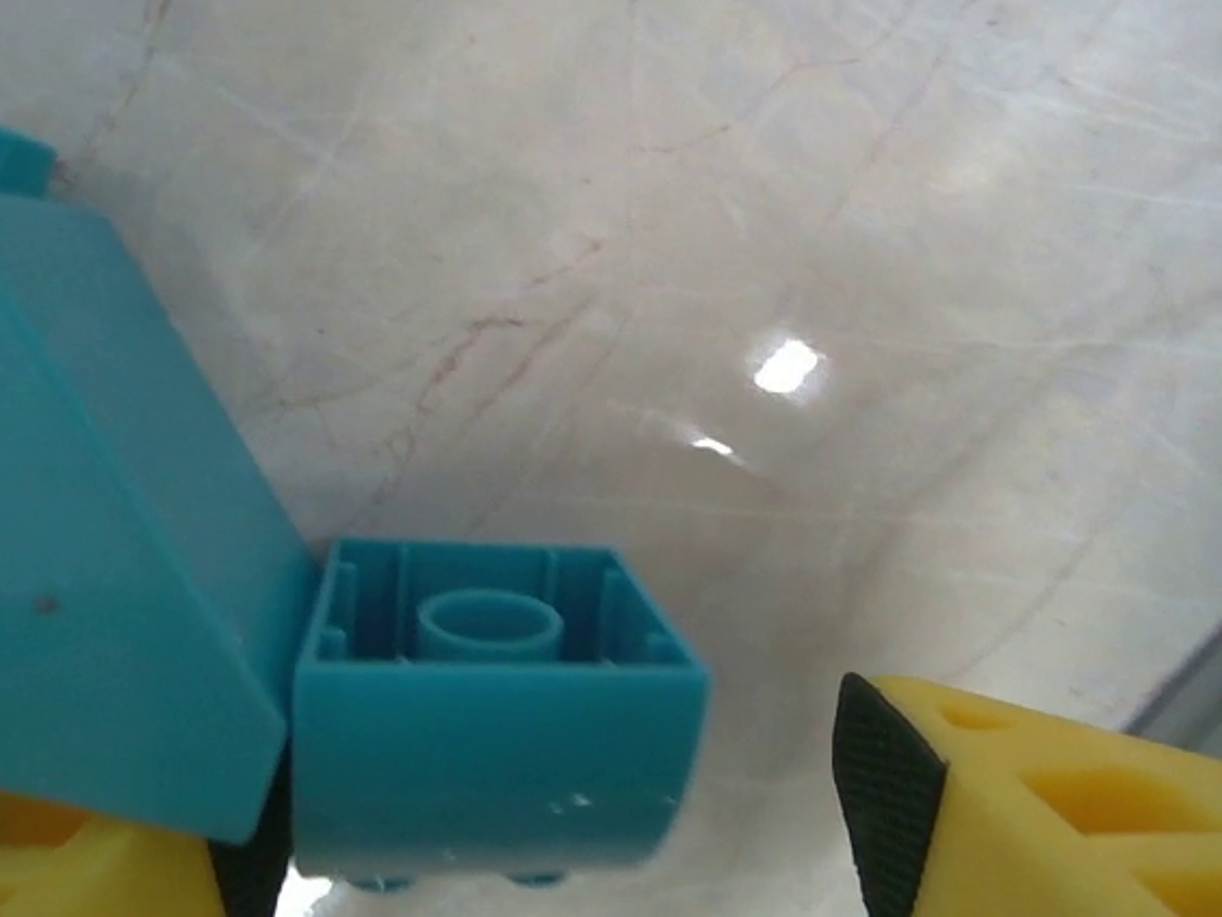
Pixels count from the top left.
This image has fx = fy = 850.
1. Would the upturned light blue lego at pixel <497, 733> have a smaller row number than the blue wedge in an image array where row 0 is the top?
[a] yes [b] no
b
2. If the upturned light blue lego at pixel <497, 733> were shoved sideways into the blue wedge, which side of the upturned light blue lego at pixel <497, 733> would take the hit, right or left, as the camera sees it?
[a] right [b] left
b
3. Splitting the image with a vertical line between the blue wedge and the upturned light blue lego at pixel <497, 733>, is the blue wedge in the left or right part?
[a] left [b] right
a
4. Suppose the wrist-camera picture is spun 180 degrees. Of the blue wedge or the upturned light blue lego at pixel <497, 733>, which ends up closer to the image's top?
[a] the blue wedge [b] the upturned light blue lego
b
